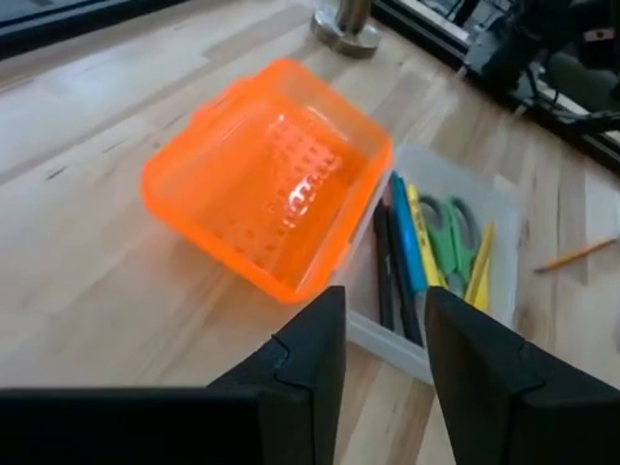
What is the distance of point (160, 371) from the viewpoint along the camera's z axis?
0.243 m

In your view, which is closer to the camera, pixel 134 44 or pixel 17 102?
pixel 17 102

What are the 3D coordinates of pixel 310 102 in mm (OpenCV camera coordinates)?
(2, -126, 411)

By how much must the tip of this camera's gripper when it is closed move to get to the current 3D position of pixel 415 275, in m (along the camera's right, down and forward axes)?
(0.064, 0.014, 0.222)

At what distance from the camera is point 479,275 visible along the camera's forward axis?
1.141 ft

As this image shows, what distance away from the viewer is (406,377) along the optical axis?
28.6cm

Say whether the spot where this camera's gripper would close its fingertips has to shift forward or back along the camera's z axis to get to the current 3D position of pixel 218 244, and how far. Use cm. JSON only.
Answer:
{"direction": "forward", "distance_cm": 16.3}

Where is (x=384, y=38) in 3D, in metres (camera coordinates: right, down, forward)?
(0.114, -0.296, 0.631)

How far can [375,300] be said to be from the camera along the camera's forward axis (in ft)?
1.041

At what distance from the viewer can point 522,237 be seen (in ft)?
1.423

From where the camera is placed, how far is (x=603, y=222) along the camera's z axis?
51.4 cm

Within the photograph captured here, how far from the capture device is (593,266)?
0.444 metres

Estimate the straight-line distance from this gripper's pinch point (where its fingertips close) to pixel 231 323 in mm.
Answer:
184

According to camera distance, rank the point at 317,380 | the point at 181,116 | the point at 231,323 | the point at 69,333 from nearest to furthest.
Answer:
the point at 317,380
the point at 69,333
the point at 231,323
the point at 181,116

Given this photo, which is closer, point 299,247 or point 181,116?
point 299,247

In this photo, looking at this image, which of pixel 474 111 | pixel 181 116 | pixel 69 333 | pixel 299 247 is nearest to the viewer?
pixel 69 333

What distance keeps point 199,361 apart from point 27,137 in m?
0.204

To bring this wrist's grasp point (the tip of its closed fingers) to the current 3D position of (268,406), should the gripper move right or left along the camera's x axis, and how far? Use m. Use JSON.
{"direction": "left", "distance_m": 0.025}

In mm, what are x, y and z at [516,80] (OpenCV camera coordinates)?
(320, -236, 621)

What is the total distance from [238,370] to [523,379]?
4.3cm

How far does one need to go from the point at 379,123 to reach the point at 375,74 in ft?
0.359

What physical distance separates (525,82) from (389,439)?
609mm

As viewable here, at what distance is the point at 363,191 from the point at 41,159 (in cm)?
23.9

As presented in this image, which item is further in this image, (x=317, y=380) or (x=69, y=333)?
(x=69, y=333)

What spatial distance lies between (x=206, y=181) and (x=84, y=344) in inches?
5.37

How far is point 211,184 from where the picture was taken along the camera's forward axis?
12.70 inches

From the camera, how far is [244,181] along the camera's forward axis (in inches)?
13.39
